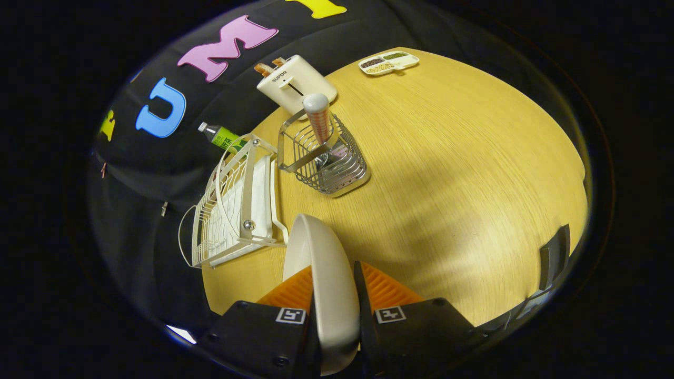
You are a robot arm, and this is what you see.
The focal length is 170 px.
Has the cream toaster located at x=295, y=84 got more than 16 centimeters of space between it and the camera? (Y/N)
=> Y
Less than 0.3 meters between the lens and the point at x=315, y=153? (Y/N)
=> Y
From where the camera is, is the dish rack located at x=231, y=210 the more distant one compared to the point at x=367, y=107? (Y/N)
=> Y
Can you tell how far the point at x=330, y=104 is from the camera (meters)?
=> Maybe 0.338 meters.
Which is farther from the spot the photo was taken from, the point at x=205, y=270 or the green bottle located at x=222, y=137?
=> The point at x=205, y=270 is more distant.
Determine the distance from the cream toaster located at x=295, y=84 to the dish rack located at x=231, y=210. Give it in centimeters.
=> ~37.6 centimeters
